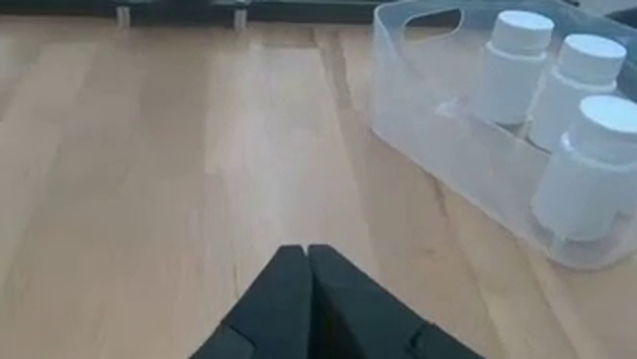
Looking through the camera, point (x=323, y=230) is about 35.1 cm away.
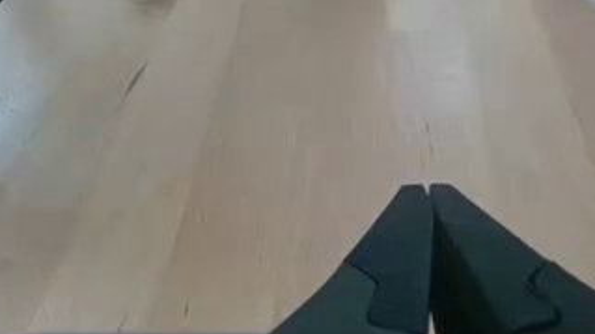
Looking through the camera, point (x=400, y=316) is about 6.4 cm away.
